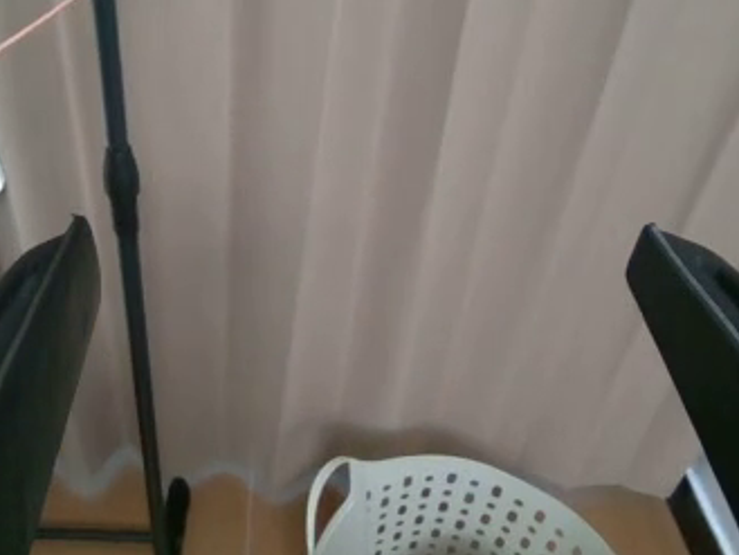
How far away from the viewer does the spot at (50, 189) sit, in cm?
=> around 94.6 cm
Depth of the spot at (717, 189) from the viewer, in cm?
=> around 102.5 cm
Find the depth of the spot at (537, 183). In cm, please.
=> around 99.4 cm
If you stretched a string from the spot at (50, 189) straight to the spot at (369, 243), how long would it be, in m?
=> around 0.440 m
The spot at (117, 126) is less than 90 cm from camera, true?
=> yes
